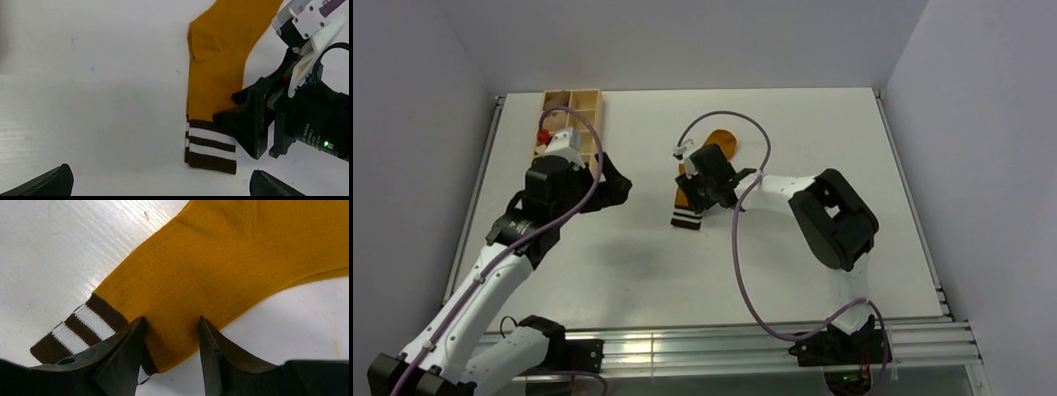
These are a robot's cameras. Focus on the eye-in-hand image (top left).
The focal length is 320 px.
Which side of the fingers is the sock seen at (226, 47) on, and how far over? Tell me briefly. -> 7.3 cm to the right or so.
Give the along-axis distance from the fingertip plane to the sock seen at (226, 47). Tell me briefly. -> Roughly 27.7 cm.
